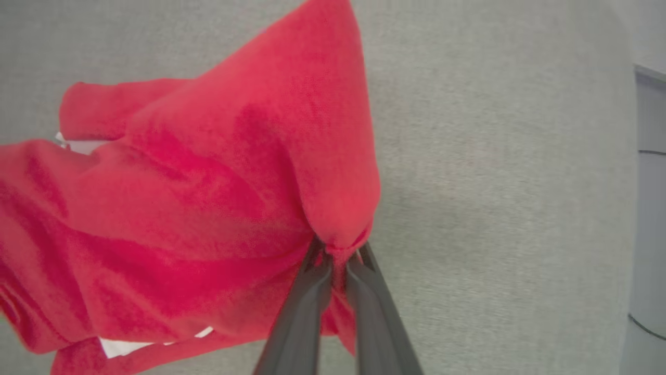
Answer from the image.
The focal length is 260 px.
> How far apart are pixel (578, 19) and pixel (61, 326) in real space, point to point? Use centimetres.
46.8 centimetres
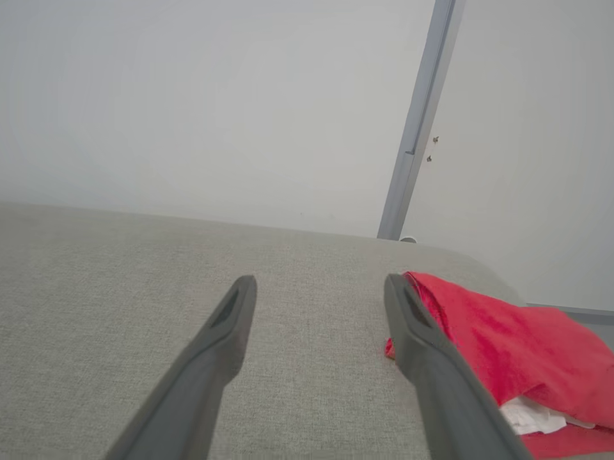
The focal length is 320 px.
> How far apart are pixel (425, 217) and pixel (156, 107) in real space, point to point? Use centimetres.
59.0 centimetres
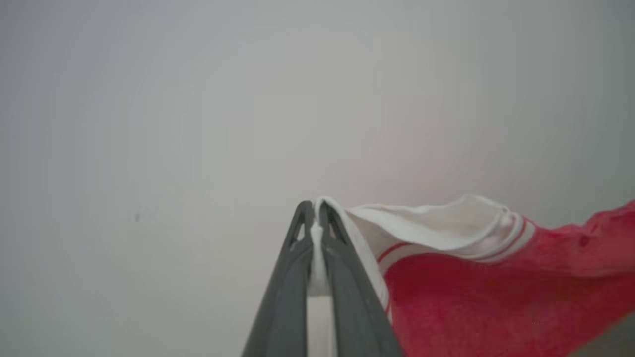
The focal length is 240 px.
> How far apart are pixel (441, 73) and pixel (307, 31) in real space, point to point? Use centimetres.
18.7 centimetres
